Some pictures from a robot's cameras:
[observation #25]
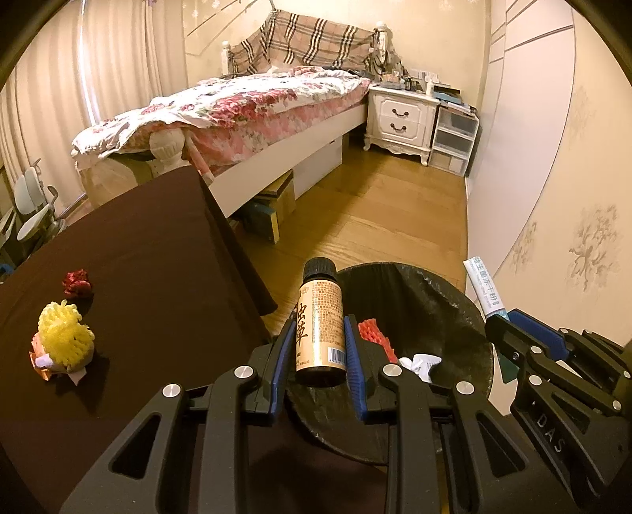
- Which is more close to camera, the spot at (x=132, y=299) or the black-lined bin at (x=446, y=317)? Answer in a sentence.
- Looking at the spot at (x=132, y=299) and the black-lined bin at (x=446, y=317), what sits nearer the lens is the spot at (x=132, y=299).
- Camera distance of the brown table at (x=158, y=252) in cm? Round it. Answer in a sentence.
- Measured from the camera, the brown table at (x=158, y=252) is 19 cm away.
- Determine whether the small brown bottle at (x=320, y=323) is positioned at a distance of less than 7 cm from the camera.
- no
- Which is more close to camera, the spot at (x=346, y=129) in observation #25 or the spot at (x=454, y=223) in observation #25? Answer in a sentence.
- Measured from the camera, the closer of the spot at (x=346, y=129) in observation #25 and the spot at (x=454, y=223) in observation #25 is the spot at (x=454, y=223) in observation #25.
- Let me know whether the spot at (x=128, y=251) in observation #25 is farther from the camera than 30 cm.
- no
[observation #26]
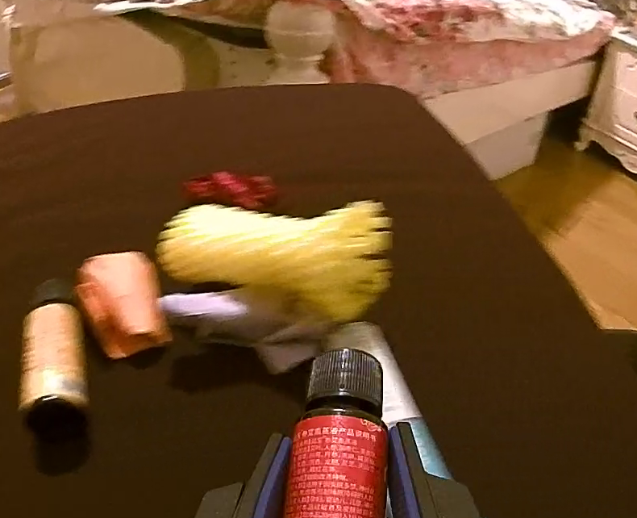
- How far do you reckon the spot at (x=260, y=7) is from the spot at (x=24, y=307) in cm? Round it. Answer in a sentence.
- The vector from the spot at (x=260, y=7) to the spot at (x=24, y=307) has a length of 54 cm.
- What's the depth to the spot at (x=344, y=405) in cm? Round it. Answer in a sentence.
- The picture puts the spot at (x=344, y=405) at a depth of 11 cm.
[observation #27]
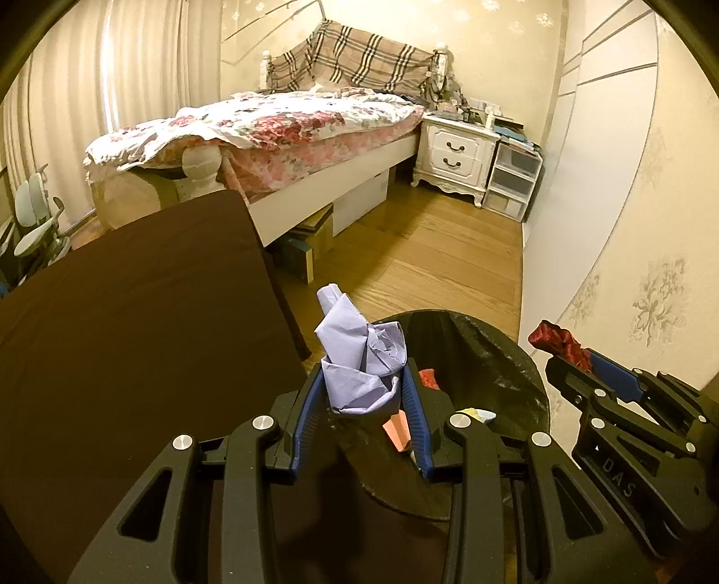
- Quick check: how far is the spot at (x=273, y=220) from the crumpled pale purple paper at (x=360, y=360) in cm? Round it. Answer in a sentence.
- The crumpled pale purple paper at (x=360, y=360) lies at a distance from the spot at (x=273, y=220) of about 79 cm.
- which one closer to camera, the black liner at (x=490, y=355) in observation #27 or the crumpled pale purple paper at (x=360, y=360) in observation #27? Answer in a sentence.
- For the black liner at (x=490, y=355) in observation #27 versus the crumpled pale purple paper at (x=360, y=360) in observation #27, closer to the camera is the crumpled pale purple paper.
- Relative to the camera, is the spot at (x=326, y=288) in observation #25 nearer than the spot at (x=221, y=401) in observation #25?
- no
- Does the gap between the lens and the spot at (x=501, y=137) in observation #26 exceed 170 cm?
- no
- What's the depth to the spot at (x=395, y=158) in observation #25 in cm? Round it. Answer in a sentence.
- The picture puts the spot at (x=395, y=158) in observation #25 at a depth of 168 cm.
